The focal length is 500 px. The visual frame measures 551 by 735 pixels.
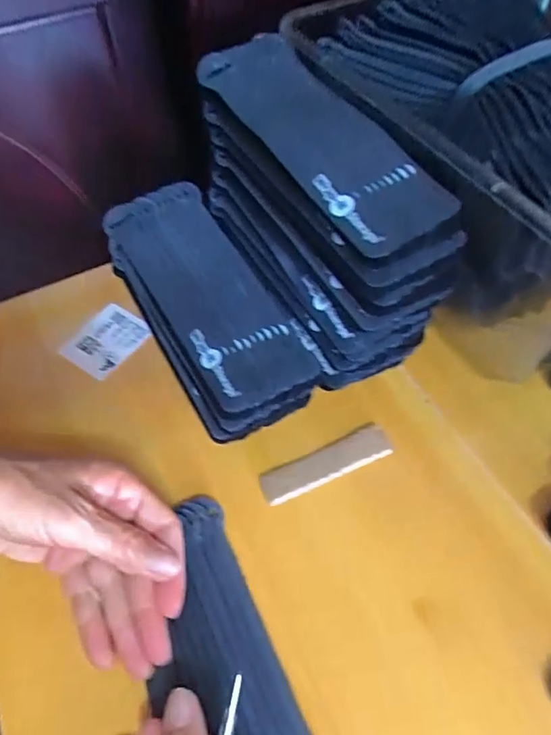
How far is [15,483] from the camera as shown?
0.802 feet

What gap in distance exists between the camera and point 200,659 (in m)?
0.26

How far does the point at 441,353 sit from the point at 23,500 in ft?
0.91

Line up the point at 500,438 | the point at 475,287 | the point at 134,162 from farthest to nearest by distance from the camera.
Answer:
the point at 134,162, the point at 500,438, the point at 475,287

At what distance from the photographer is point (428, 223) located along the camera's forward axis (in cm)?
26.4

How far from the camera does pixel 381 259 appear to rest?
0.876 ft

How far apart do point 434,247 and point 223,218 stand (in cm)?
20.6

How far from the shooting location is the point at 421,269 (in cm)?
27.9

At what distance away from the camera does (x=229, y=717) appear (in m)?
0.21

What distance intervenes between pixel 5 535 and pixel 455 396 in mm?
299

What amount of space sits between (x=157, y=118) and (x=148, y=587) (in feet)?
1.72

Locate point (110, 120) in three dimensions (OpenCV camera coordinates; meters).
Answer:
(-0.206, -0.308, 0.624)

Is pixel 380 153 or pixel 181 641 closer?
pixel 181 641

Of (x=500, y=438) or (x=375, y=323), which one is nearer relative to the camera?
(x=375, y=323)

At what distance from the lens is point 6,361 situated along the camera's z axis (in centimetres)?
57.6

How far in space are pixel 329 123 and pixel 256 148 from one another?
0.05 m

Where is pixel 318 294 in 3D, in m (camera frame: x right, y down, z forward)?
(0.028, -0.048, 0.329)

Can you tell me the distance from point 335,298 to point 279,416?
8.3 centimetres

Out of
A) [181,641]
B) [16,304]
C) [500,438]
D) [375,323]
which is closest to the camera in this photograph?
[181,641]

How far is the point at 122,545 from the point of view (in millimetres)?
253

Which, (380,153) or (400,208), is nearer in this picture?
(400,208)

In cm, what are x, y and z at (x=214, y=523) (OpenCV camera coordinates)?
(-3.6, 9.3, 29.6)

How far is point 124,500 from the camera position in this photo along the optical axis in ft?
0.89
